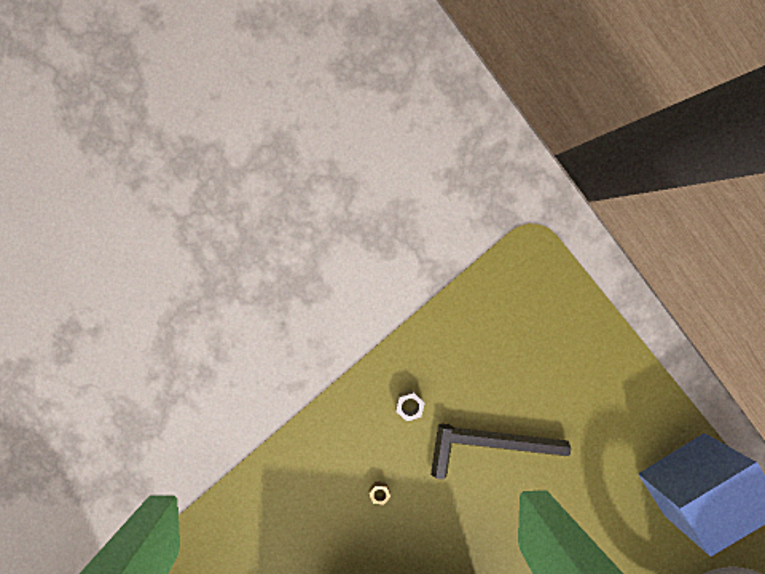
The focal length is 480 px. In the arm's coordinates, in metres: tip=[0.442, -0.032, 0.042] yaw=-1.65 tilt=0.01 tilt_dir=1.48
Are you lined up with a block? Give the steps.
Block: at (708, 491)
Spot straight below the gripper: (352, 380)
Offset right in the picture ~ 0.160 m
Offset up in the picture ~ -0.042 m
Picture right, in the arm's axes = (cos(yaw), sin(yaw)) = (cos(-1.65), sin(-1.65)) = (-0.079, -0.997)
Picture up, in the arm's axes = (-sin(yaw), cos(yaw)) = (0.997, -0.079)
Move = offset right * picture right + offset up * picture up = 0.160 * (-0.079, -0.997) + (-0.042) * (0.997, -0.079) = (-0.055, -0.156) m
Target = tip + move = (0.442, -0.032) + (-0.055, -0.156) = (0.387, -0.188) m
Length of the move = sqrt((-0.055)**2 + (-0.156)**2) = 0.165 m
Lined up (within 0.02 m)? 0.165 >= 0.02, so no
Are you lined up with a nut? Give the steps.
Nut: at (410, 413)
Spot straight below the gripper: (352, 380)
Offset right in the picture ~ 0.028 m
Offset up in the picture ~ -0.016 m
Picture right, in the arm's axes = (cos(yaw), sin(yaw)) = (cos(-1.65), sin(-1.65)) = (-0.079, -0.997)
Picture up, in the arm's axes = (-sin(yaw), cos(yaw)) = (0.997, -0.079)
Move = offset right * picture right + offset up * picture up = 0.028 * (-0.079, -0.997) + (-0.016) * (0.997, -0.079) = (-0.018, -0.027) m
Target = tip + move = (0.442, -0.032) + (-0.018, -0.027) = (0.424, -0.059) m
Length of the move = sqrt((-0.018)**2 + (-0.027)**2) = 0.032 m
Lined up (within 0.02 m)? 0.032 >= 0.02, so no
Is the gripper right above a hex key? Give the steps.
Hex key: at (490, 440)
Spot straight below the gripper: (352, 380)
Offset right in the picture ~ 0.068 m
Offset up in the picture ~ -0.029 m
Picture right, in the arm's axes = (cos(yaw), sin(yaw)) = (cos(-1.65), sin(-1.65)) = (-0.079, -0.997)
Picture up, in the arm's axes = (-sin(yaw), cos(yaw)) = (0.997, -0.079)
Move = offset right * picture right + offset up * picture up = 0.068 * (-0.079, -0.997) + (-0.029) * (0.997, -0.079) = (-0.034, -0.066) m
Target = tip + move = (0.442, -0.032) + (-0.034, -0.066) = (0.408, -0.098) m
Length of the move = sqrt((-0.034)**2 + (-0.066)**2) = 0.074 m
Lined up (within 0.02 m)? 0.074 >= 0.02, so no
